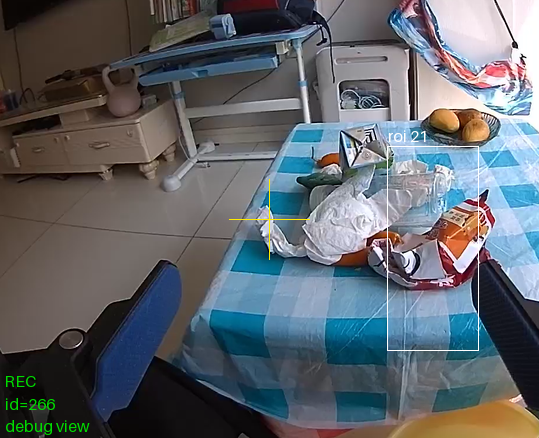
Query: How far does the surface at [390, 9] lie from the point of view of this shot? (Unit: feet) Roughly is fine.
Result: 4 ft
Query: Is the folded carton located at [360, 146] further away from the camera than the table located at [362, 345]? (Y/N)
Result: Y
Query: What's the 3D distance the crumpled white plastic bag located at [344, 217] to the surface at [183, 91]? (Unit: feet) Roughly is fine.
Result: 5 ft
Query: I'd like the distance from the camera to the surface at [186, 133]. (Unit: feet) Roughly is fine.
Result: 5 ft
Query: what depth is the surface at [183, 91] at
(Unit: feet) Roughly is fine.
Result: 6 ft
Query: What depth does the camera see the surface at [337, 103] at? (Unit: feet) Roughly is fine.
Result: 4 ft
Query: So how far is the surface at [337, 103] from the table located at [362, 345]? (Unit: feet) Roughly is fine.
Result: 4 ft
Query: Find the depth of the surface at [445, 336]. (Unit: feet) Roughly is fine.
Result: 1 ft
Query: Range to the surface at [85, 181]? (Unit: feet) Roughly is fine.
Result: 6 ft
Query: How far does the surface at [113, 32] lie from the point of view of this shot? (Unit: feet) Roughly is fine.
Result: 5 ft
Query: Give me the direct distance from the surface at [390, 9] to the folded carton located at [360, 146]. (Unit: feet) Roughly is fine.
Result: 4 ft
